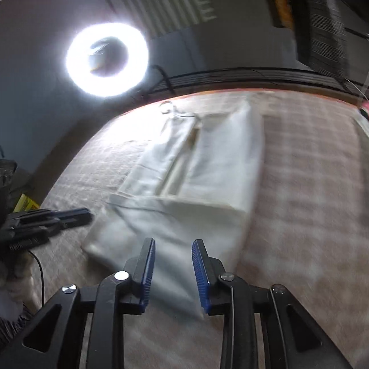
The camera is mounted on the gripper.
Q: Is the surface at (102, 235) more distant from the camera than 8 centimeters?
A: Yes.
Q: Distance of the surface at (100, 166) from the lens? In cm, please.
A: 33.6 centimeters.
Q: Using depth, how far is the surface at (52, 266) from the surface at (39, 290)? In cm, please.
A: 6.0 centimeters.
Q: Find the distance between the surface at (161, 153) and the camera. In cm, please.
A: 26.4 centimeters.
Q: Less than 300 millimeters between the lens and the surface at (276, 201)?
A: Yes.
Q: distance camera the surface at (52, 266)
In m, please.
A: 0.202 meters.
